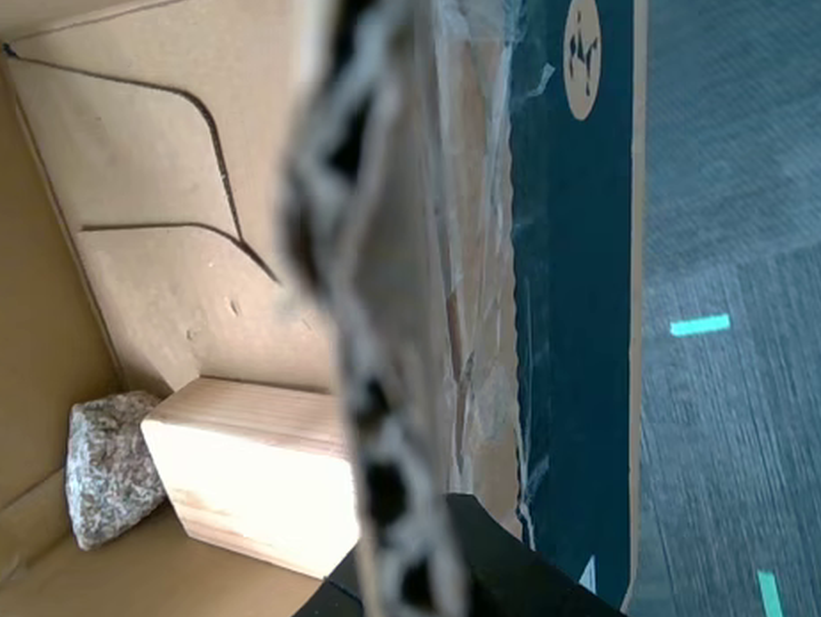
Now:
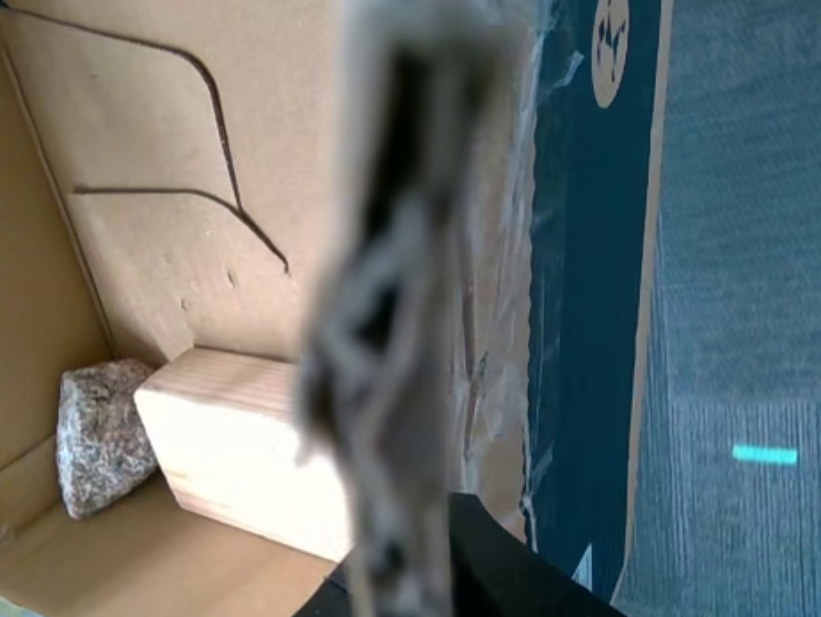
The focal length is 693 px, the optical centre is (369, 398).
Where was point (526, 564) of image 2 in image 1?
on the gripper
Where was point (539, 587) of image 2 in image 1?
on the gripper
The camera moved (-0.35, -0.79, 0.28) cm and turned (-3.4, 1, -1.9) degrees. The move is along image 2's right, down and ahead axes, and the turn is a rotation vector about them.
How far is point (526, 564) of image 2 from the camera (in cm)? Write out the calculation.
In image 1: it moves with the camera, so can't triangulate
Depth by eye: about 7.9 cm
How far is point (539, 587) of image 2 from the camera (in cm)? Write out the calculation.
In image 1: it moves with the camera, so can't triangulate
Depth by eye: about 7.3 cm
